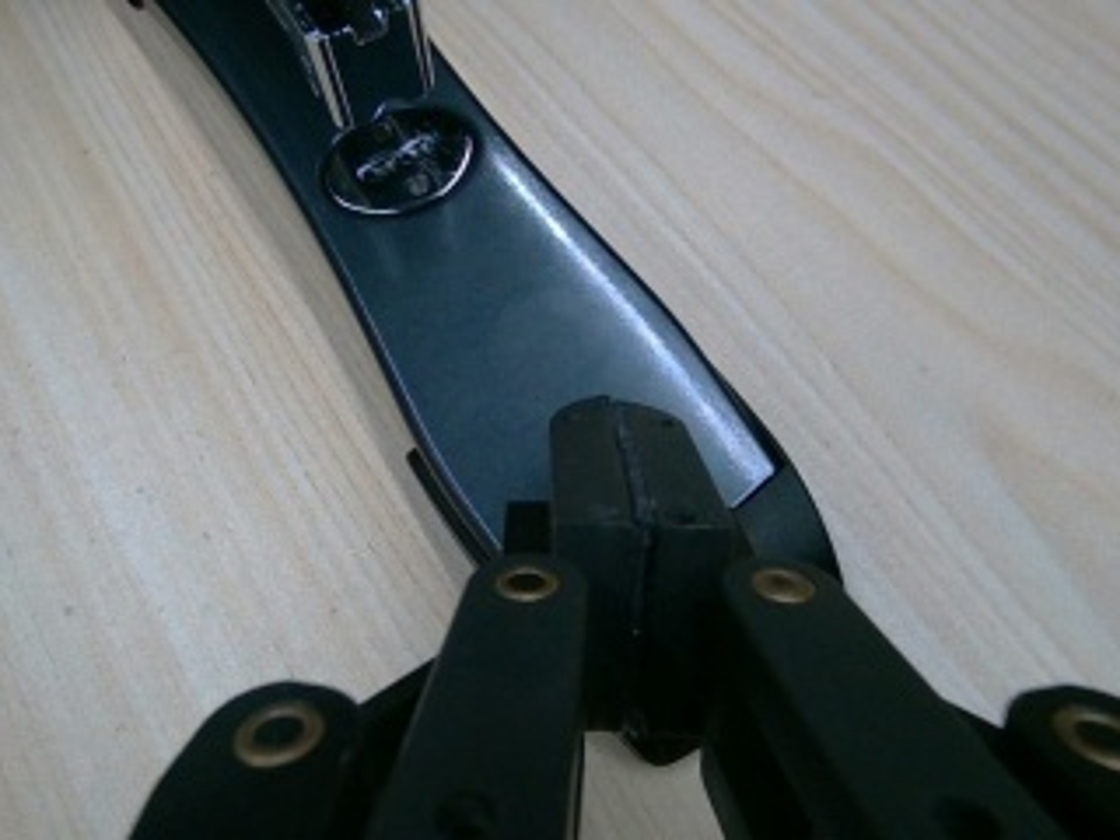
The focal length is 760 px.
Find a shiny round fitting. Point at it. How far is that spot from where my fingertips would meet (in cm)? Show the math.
Where the fingertips would meet: pixel (605, 463), depth ≈ 11.2 cm
Shiny round fitting: pixel (400, 162), depth ≈ 13.6 cm
Forward = object depth - fingertip depth = 13.6 - 11.2 = 2.4 cm
Right of the fingertips ≈ -3.5 cm
Down from the fingertips ≈ -5.3 cm
Straight-line distance = √(forward² + right² + down²) = √(2.4² + (-3.5)² + (-5.3)²) = 6.8 cm
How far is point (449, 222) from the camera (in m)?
0.132
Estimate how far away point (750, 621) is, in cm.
6.7
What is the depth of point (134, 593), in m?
0.124
